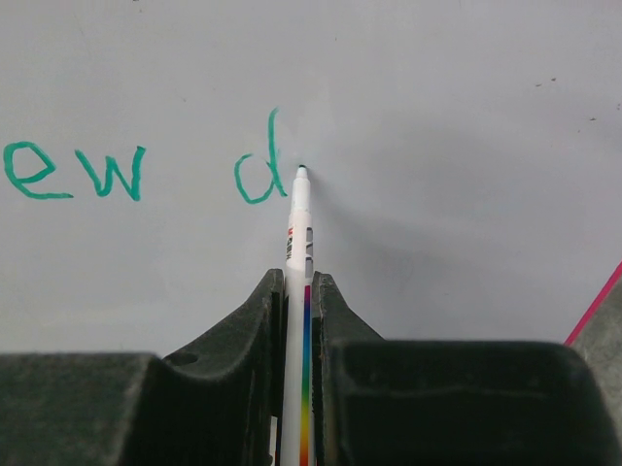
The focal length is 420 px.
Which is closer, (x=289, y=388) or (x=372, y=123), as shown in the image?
(x=289, y=388)

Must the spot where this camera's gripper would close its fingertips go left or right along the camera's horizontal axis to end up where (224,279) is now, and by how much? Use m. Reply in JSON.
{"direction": "left", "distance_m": 0.044}

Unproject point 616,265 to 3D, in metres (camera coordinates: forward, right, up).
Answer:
(0.257, 0.191, -0.020)

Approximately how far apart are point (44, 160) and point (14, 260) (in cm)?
6.1

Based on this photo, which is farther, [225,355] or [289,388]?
[289,388]

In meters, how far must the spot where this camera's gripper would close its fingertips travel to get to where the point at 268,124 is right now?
0.070

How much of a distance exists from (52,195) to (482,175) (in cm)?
19.8

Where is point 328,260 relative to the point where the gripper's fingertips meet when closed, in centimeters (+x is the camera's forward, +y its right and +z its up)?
(7.7, 1.2, 0.3)

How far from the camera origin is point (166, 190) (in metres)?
0.192

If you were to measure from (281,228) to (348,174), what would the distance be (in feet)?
0.144

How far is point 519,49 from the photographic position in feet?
0.546

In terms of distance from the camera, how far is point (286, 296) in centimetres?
13.6

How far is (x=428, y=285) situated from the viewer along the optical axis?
245 millimetres

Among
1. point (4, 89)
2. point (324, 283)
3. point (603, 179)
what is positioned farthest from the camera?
point (603, 179)

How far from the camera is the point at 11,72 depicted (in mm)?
155

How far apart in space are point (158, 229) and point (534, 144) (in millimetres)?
183

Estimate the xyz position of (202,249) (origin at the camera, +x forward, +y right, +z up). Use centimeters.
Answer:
(21.5, -5.5, -0.9)

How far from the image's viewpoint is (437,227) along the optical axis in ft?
0.717

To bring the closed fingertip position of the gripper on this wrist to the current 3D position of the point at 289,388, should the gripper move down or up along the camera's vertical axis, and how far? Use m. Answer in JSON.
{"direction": "down", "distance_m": 0.024}

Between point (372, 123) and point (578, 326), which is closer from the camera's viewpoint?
point (372, 123)

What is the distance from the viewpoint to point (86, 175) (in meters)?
0.183

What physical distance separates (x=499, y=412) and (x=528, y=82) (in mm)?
180

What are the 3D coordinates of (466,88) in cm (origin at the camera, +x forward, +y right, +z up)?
(17.4, 6.5, 6.0)

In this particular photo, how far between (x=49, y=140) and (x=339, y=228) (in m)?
0.133

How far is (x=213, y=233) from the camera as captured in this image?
0.685ft

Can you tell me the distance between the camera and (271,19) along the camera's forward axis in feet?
0.498

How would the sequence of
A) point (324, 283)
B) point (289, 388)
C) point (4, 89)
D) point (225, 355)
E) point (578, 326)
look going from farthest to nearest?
point (578, 326), point (4, 89), point (324, 283), point (289, 388), point (225, 355)
